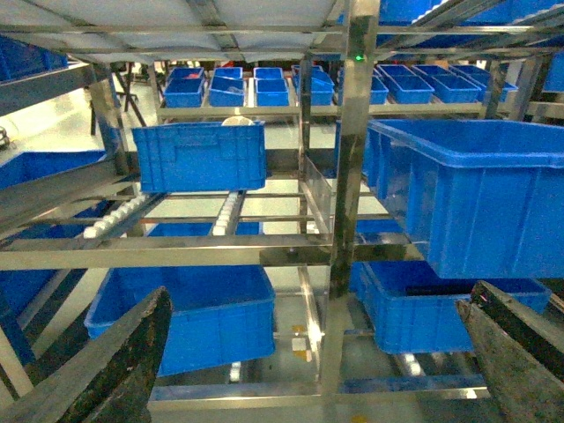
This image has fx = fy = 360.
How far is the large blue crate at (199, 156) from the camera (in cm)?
86.7
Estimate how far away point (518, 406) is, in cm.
8.3
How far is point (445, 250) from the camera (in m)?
0.465
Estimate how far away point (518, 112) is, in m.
1.166
